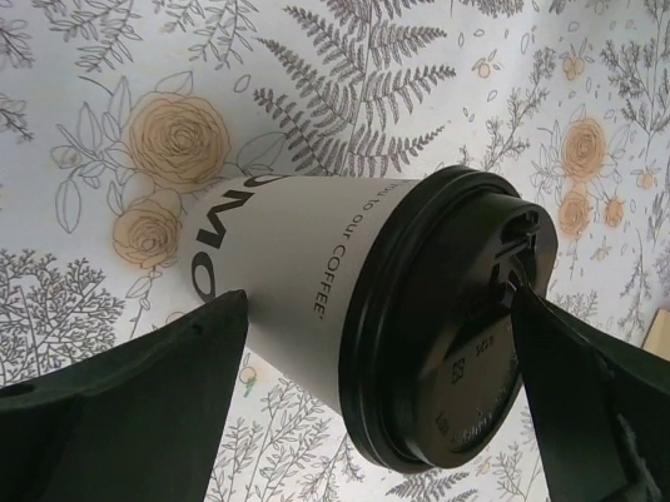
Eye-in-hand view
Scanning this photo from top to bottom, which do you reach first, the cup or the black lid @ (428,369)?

the cup

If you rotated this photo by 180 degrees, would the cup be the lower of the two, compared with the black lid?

yes

